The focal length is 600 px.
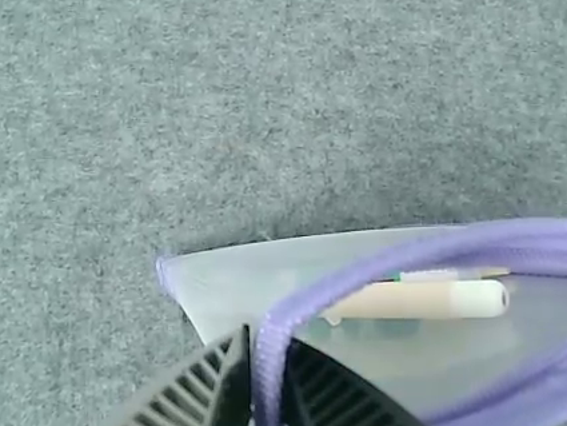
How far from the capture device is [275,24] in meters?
0.375

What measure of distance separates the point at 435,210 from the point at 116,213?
176mm

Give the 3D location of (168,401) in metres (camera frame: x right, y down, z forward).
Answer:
(-0.020, 0.033, 0.103)

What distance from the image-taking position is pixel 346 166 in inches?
13.56

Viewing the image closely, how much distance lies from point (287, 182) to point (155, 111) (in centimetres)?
8.7

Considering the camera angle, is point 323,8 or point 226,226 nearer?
point 226,226

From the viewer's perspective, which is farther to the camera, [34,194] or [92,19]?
[92,19]

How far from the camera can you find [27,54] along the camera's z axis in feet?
1.190

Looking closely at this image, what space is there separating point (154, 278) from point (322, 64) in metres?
0.161

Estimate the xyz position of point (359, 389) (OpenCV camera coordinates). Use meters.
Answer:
(0.014, 0.032, 0.108)

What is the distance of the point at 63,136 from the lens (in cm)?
34.6

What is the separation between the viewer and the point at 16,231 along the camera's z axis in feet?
1.069

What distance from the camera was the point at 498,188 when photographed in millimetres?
342

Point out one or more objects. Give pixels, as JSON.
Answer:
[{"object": "pale stick", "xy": [418, 302]}, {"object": "pouch", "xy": [404, 353]}]

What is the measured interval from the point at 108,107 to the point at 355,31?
15.4 cm

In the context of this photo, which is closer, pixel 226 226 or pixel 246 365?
pixel 246 365

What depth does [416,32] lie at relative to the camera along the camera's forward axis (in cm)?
37.6

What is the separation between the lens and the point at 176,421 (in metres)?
0.099
